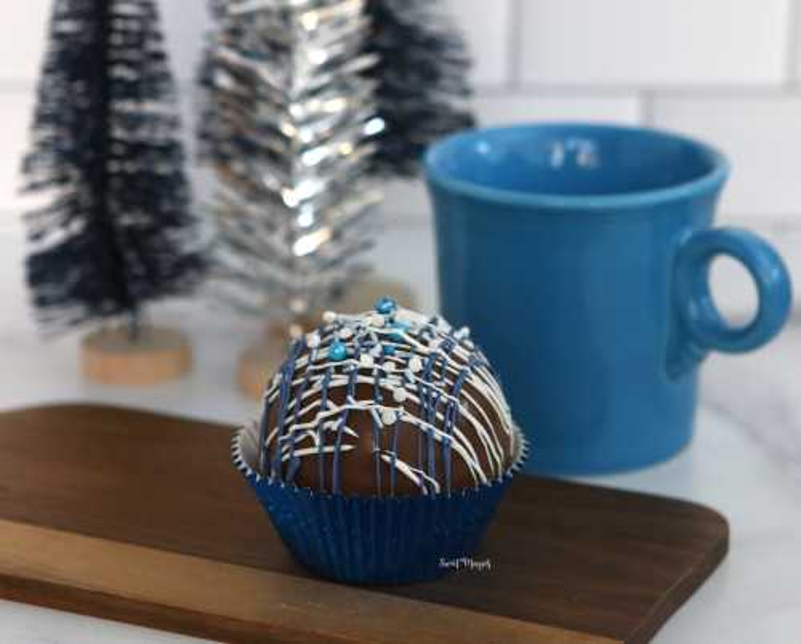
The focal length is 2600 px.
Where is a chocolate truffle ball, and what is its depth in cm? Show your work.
Location: (385, 409)
Endpoints: (266, 406), (510, 415)
Apparent span = √((510 − 266)² + (415 − 406)²) = 244 px
True span ≈ 6.1 cm
Distance from the camera = focal length × true span / apparent span = 2600 × 6.1 / 244 = 65.0 cm
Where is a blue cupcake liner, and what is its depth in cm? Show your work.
Location: (374, 524)
Endpoints: (265, 508), (483, 537)
Apparent span = √((483 − 265)² + (537 − 508)²) = 220 px
True span ≈ 5.5 cm
Distance from the camera = focal length × true span / apparent span = 2600 × 5.5 / 220 = 65.0 cm
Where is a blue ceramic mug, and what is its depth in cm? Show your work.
Location: (593, 281)
Endpoints: (510, 127), (680, 447)
Apparent span = √((680 − 510)² + (447 − 127)²) = 362 px
True span ≈ 10.0 cm
Distance from the camera = focal length × true span / apparent span = 2600 × 10.0 / 362 = 71.8 cm
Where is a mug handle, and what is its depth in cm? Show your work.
Location: (702, 300)
Endpoints: (692, 366), (750, 233)
Apparent span = √((750 − 692)² + (366 − 233)²) = 145 px
True span ≈ 4.0 cm
Distance from the camera = focal length × true span / apparent span = 2600 × 4.0 / 145 = 71.7 cm
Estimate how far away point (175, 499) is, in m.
0.70
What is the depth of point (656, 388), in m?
0.73
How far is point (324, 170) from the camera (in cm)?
78.7
